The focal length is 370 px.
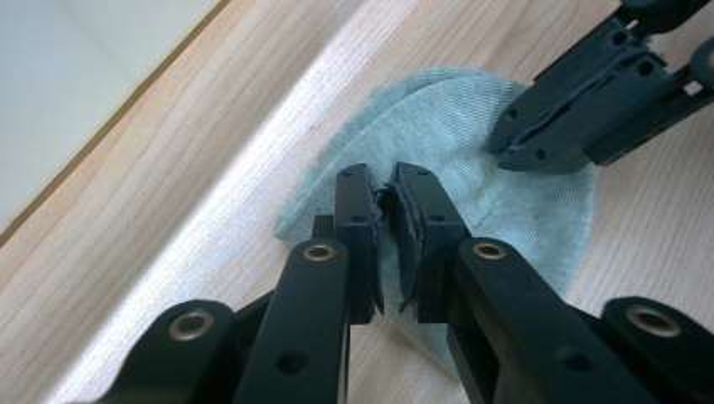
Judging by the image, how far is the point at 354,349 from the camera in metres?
0.113

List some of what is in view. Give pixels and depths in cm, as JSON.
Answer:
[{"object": "cloth", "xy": [472, 160], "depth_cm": 10.5}]

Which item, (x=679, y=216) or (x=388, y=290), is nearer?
(x=388, y=290)

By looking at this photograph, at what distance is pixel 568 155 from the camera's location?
8.9 cm

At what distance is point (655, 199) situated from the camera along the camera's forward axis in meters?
0.130

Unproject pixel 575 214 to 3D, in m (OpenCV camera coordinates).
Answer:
(0.060, 0.003, 0.101)

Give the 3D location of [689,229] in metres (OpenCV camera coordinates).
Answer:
(0.117, 0.010, 0.128)

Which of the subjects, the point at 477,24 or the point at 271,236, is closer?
the point at 271,236

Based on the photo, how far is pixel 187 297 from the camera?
115 mm

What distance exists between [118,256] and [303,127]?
7.4cm

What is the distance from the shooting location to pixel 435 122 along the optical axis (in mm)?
100

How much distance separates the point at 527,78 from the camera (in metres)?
0.141

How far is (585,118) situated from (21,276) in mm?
167

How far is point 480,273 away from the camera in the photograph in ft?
0.212

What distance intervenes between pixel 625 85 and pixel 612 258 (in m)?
0.071

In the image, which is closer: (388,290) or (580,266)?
(388,290)

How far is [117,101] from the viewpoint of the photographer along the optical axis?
0.122 meters

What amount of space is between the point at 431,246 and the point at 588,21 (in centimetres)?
13.5
